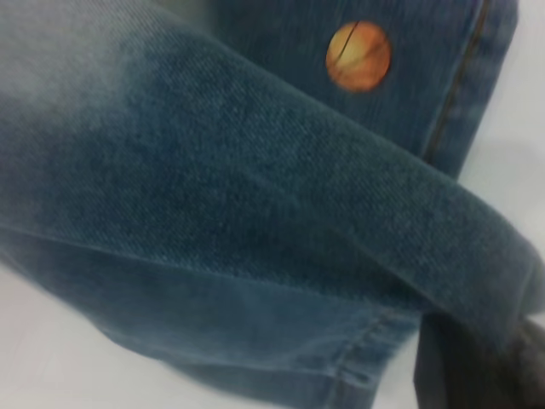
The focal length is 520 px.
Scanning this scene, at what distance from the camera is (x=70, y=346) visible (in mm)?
272

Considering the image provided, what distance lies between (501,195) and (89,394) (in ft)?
0.76

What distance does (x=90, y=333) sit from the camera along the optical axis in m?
0.27

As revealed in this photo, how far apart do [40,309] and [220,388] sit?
0.336 ft

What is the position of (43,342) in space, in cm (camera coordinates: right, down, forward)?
(-11.7, 7.0, 27.3)

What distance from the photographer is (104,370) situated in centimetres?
27.1

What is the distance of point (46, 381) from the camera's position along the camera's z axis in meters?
0.27

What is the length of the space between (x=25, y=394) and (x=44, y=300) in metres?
0.05

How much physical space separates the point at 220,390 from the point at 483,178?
0.17 metres

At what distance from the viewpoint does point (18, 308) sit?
27.3 centimetres

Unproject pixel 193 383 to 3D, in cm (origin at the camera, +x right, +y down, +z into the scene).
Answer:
(-3.8, 8.9, 26.7)

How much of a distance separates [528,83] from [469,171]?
0.05 meters

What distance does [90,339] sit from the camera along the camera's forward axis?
27.1 centimetres

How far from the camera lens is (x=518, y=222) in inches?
10.04

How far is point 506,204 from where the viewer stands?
255mm

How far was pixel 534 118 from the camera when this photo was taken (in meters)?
0.25

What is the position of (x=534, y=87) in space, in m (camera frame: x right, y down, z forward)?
(0.129, -0.059, 0.252)
